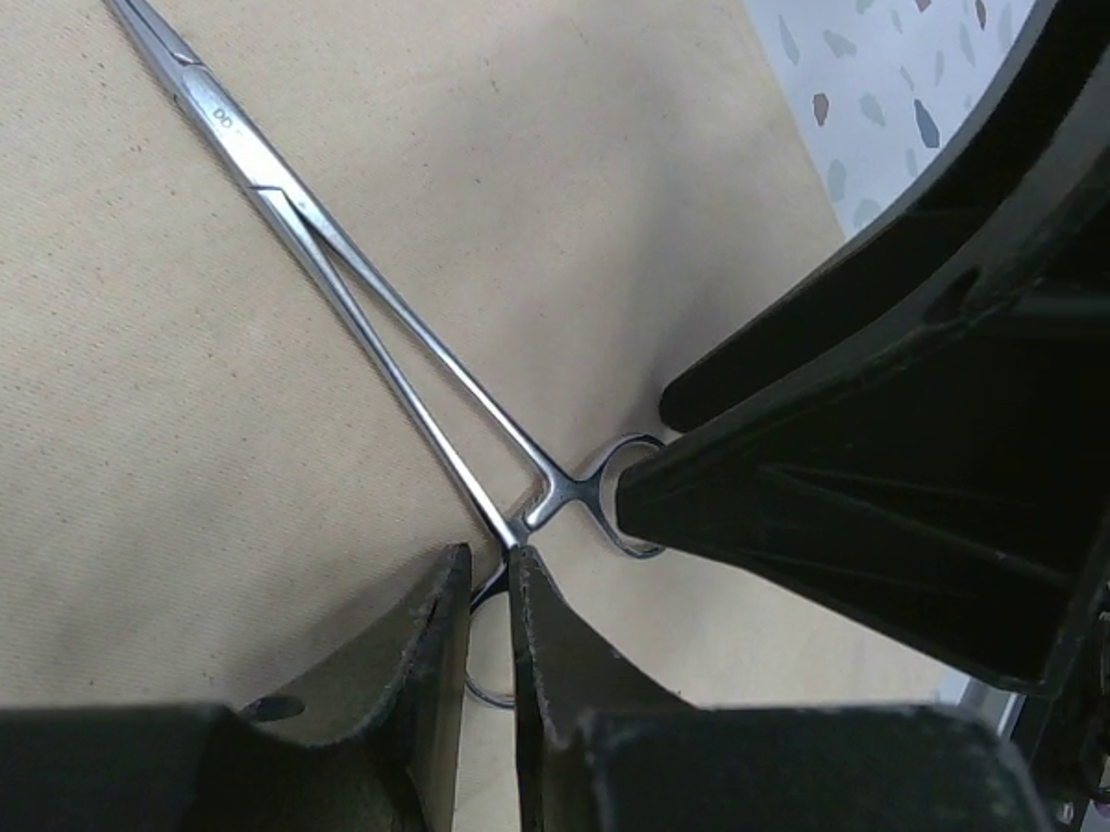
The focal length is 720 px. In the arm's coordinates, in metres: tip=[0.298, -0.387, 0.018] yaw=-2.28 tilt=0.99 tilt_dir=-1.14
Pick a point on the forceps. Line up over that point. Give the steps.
Forceps: at (258, 161)
Spot straight below the gripper: (476, 550)
Error right in the picture ≈ -0.047 m
Error up in the picture ≈ 0.072 m
Picture right, in the arm's axes = (cos(yaw), sin(yaw)) = (cos(-2.28), sin(-2.28)) = (-0.651, -0.759)
Picture up, in the arm's axes = (-sin(yaw), cos(yaw)) = (0.759, -0.651)
Move = error right × picture right + error up × picture up = -0.047 × (-0.651, -0.759) + 0.072 × (0.759, -0.651) = (0.085, -0.011) m
Target = tip + move = (0.298, -0.387) + (0.085, -0.011) = (0.383, -0.398) m
Distance to move = √(0.085² + (-0.011)²) = 0.086 m
Lined up before moving (within 0.02 m)? 0.086 ≥ 0.02, so no
